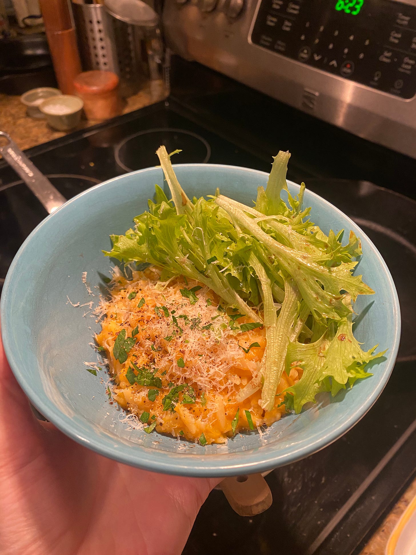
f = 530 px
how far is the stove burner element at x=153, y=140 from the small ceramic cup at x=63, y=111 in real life 0.174 m.
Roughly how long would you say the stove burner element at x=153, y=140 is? 0.153 m.
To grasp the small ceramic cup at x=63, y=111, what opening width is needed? 0.063 m.
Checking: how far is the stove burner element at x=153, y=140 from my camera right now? 0.873 m.
